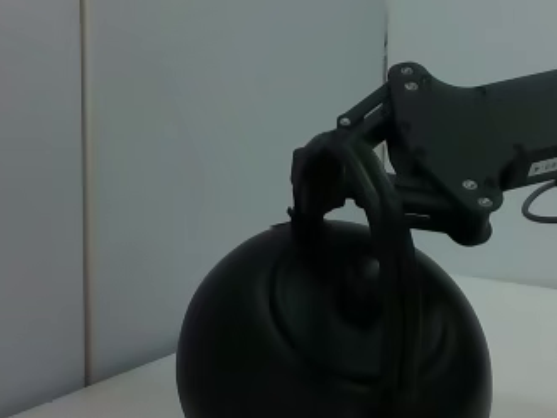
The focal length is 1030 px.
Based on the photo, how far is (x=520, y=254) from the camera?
935 millimetres

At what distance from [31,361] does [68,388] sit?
0.039m

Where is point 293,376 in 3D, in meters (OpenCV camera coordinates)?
(0.006, 0.062, 0.383)

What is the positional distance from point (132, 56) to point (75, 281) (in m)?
0.149

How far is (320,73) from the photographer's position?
0.861 meters

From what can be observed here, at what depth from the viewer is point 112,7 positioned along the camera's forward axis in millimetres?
642

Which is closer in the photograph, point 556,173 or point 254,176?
point 556,173

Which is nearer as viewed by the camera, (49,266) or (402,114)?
(402,114)

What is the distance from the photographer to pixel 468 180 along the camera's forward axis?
411 mm

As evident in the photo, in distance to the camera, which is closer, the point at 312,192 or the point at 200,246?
the point at 312,192

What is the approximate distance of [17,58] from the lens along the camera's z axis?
583 mm

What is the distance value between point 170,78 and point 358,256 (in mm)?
322

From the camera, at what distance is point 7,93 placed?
0.580 m

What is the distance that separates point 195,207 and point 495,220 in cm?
33.2

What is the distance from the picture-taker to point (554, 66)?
0.876 m

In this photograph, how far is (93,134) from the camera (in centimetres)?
64.1

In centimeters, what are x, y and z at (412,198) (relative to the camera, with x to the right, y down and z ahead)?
(5.3, -0.4, 40.9)

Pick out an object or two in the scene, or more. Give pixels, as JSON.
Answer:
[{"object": "handle", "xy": [380, 244]}]
